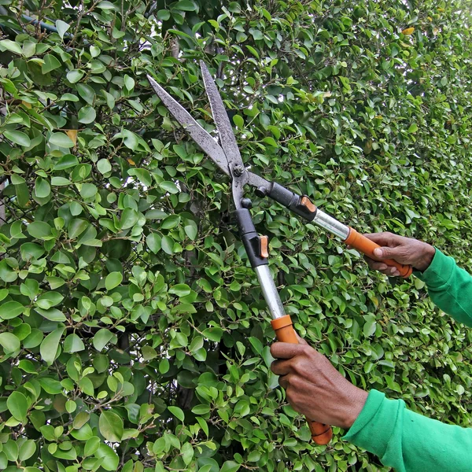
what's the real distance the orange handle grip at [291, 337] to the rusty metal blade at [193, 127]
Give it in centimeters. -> 37.2
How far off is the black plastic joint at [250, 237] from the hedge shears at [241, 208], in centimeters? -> 6.4
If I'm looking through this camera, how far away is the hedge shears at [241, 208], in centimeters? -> 99.4
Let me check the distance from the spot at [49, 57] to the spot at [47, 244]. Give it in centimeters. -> 27.9
